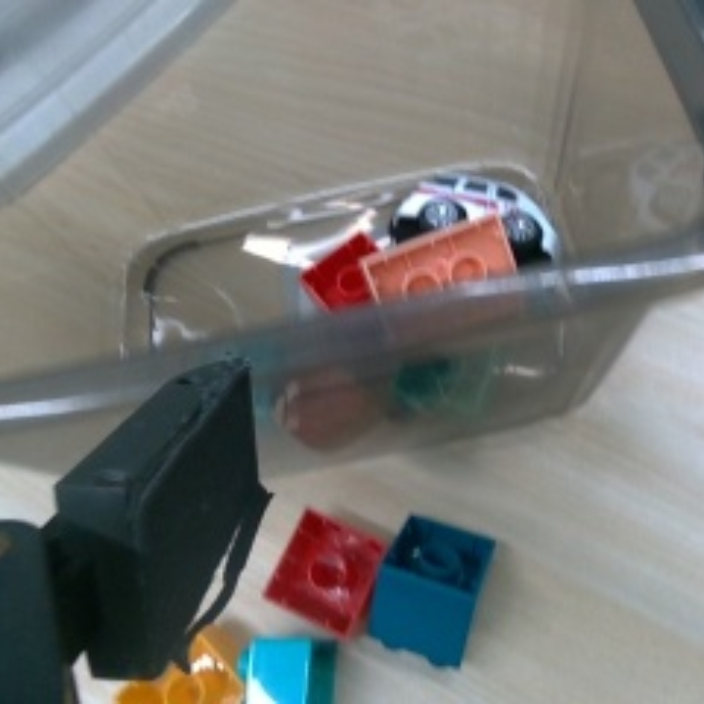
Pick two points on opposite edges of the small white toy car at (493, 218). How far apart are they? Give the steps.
Actual size ~ 5.5 cm
Endpoints: (403, 203), (553, 229)
Size in the image = sqrt((553 - 403)**2 + (229 - 203)**2) = 152 px
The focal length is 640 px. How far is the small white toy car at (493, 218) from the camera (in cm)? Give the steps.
Depth = focal length * actual size / size in the image = 640 * 5.5 / 152 = 23.2 cm
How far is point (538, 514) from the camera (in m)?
0.228
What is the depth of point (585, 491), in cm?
22.9
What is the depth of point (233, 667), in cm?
19.8
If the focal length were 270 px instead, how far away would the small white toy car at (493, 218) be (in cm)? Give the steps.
Depth = focal length * actual size / size in the image = 270 * 5.5 / 152 = 9.8 cm
